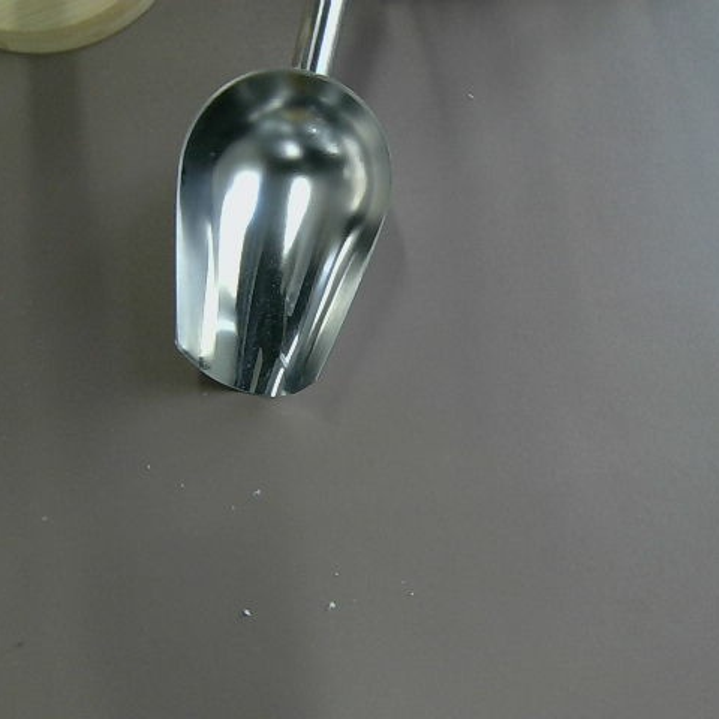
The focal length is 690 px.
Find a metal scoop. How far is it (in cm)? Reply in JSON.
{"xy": [286, 171], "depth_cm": 32.6}
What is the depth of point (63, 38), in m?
0.359
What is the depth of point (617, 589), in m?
0.328
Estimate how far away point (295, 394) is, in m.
0.340
